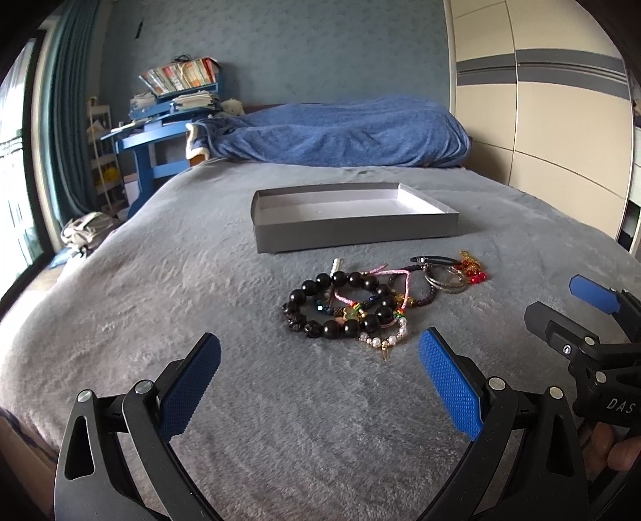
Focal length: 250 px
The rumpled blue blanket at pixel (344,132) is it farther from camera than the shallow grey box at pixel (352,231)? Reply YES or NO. YES.
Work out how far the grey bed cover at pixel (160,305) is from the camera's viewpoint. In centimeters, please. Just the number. 20.3
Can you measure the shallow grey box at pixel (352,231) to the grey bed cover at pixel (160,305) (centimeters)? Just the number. 23.1
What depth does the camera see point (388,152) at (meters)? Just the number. 1.023
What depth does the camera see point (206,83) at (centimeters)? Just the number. 125.1
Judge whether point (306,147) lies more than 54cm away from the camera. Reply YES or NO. YES.
